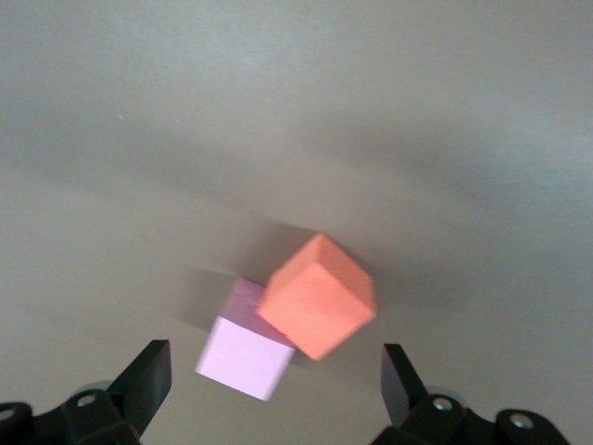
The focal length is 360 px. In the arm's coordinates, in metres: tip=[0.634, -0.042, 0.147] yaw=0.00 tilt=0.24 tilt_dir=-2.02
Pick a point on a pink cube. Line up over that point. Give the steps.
Pink cube: at (246, 356)
Going straight down, the gripper lands at: (299, 269)
Offset right in the image ≈ -0.043 m
Offset up in the image ≈ -0.071 m
Image right, in the arm's axes = (cos(yaw), sin(yaw)) = (cos(0.00), sin(0.00)) = (1.000, 0.000)
Image up, in the arm's axes = (-sin(yaw), cos(yaw)) = (0.000, 1.000)
Move = offset right · image right + offset up · image up = -0.043 · (1.000, 0.000) + (-0.071) · (0.000, 1.000) = (-0.043, -0.071) m
Target = tip + move = (0.634, -0.042) + (-0.043, -0.071) = (0.591, -0.113) m
Length of the move = √((-0.043)² + (-0.071)²) = 0.083 m
Lined up before the move (within 0.02 m)? 0.083 ≥ 0.02, so no
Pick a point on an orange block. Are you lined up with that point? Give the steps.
Orange block: at (320, 296)
Going straight down, the gripper lands at: (299, 269)
Offset right in the image ≈ 0.014 m
Offset up in the image ≈ -0.018 m
Image right, in the arm's axes = (cos(yaw), sin(yaw)) = (cos(0.00), sin(0.00)) = (1.000, 0.000)
Image up, in the arm's axes = (-sin(yaw), cos(yaw)) = (0.000, 1.000)
Move = offset right · image right + offset up · image up = 0.014 · (1.000, 0.000) + (-0.018) · (0.000, 1.000) = (0.014, -0.018) m
Target = tip + move = (0.634, -0.042) + (0.014, -0.018) = (0.648, -0.060) m
Length of the move = √(0.014² + (-0.018)²) = 0.023 m
Lined up (within 0.02 m)? 0.023 ≥ 0.02, so no
